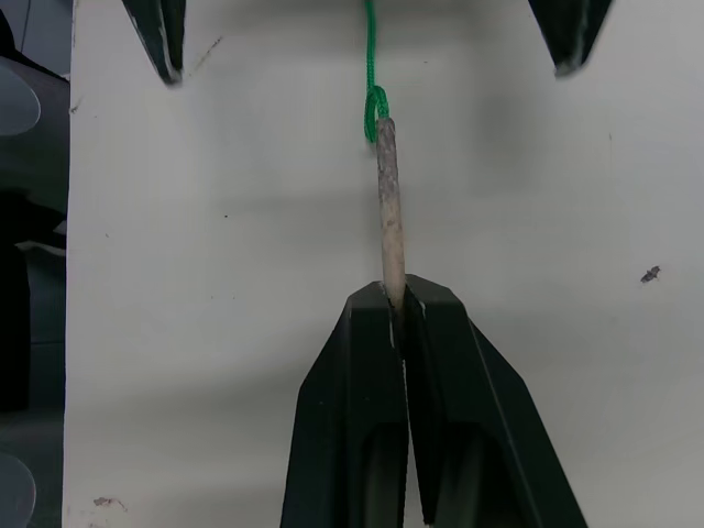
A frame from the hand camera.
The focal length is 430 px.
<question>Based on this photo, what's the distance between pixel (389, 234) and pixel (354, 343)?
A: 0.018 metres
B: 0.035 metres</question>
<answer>B</answer>
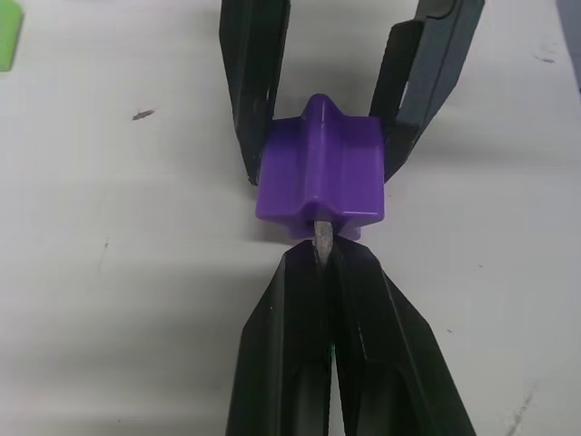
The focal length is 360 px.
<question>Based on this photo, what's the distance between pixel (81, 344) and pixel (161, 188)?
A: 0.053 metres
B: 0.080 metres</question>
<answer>A</answer>
